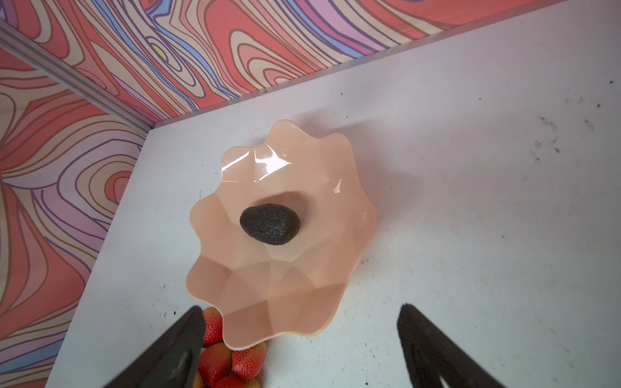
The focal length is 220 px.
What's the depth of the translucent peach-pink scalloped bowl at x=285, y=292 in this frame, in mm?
The camera is 262 mm from the translucent peach-pink scalloped bowl at x=285, y=292.

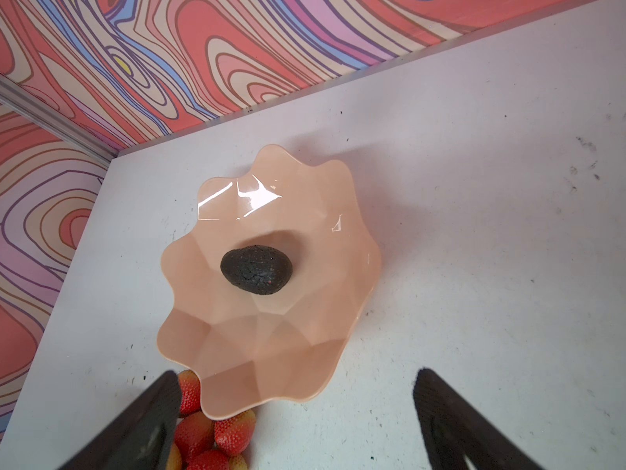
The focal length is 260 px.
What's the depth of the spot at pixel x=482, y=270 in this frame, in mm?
The camera is 242 mm from the spot at pixel x=482, y=270.

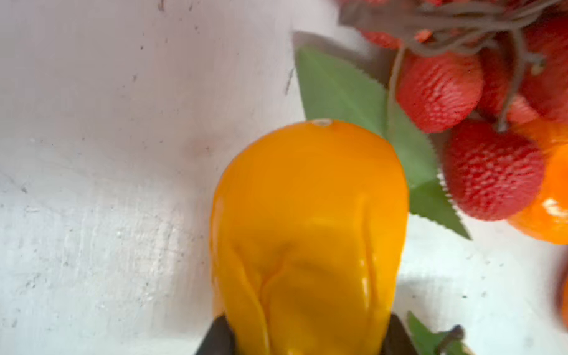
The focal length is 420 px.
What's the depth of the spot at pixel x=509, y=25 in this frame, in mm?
The camera is 116 mm from the spot at pixel x=509, y=25.

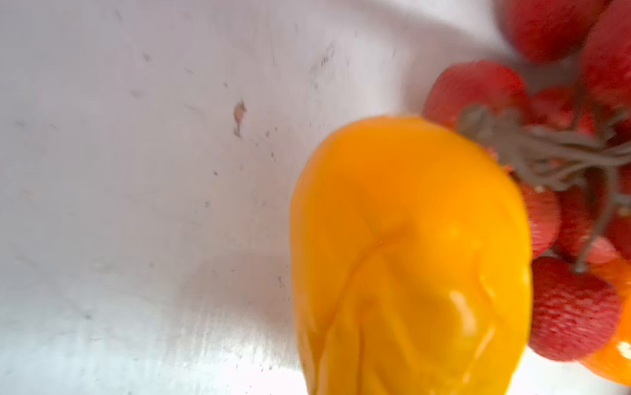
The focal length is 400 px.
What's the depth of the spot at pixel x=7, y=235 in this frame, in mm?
The camera is 130 mm from the spot at pixel x=7, y=235.

